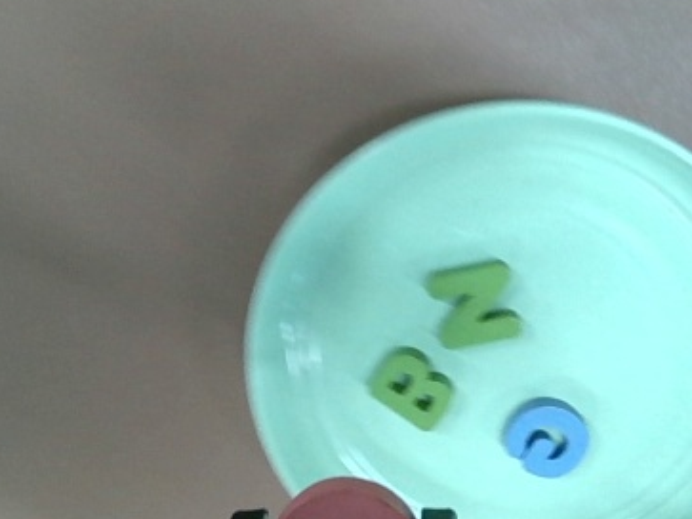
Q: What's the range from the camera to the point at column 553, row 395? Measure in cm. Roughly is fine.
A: 28
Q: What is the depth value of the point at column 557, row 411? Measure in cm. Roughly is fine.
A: 28
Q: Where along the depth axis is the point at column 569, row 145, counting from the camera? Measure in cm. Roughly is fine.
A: 25
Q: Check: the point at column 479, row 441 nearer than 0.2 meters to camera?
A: no
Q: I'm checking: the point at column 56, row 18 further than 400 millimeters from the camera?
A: no
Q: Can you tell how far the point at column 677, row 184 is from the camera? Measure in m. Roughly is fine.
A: 0.25
